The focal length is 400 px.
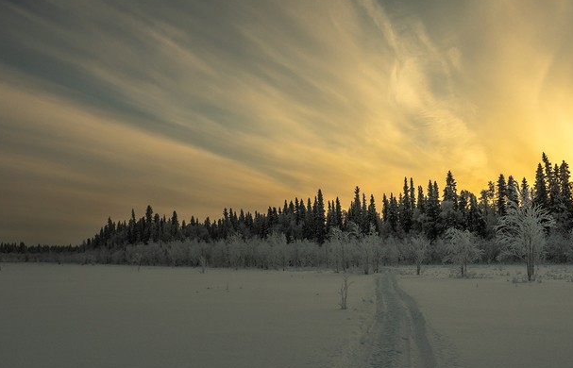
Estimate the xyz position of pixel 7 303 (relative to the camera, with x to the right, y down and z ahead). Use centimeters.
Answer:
(-1275, 547, 1751)

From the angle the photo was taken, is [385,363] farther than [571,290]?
No

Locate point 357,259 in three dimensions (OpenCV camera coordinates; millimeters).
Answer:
(10976, 12014, 63067)

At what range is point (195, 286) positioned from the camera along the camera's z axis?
1094 inches

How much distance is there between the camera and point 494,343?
950 cm

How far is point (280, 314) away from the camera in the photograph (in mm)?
14135

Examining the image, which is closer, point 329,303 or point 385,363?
point 385,363

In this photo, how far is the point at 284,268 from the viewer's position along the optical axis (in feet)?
216

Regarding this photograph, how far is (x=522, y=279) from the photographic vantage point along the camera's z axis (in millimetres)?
32416

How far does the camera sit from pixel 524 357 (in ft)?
27.1

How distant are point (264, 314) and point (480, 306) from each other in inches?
355

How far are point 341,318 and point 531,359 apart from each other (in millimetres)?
5959

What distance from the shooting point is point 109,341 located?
9729 millimetres

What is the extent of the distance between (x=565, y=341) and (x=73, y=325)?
1345 cm

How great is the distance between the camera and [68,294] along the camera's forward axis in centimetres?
2158

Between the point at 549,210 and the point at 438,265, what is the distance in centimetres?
2795

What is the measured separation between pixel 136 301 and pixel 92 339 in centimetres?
878

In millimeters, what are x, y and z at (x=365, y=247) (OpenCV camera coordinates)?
(9707, 7968, 49881)

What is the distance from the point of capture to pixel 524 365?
763cm

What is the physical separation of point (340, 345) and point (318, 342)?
1.95 ft

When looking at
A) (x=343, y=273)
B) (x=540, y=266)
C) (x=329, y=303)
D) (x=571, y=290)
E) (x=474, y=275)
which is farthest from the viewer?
(x=540, y=266)

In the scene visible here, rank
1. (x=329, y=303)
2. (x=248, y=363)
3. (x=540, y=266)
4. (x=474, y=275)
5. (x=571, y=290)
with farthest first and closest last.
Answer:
(x=540, y=266) → (x=474, y=275) → (x=571, y=290) → (x=329, y=303) → (x=248, y=363)

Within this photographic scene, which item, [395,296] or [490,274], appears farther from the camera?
[490,274]
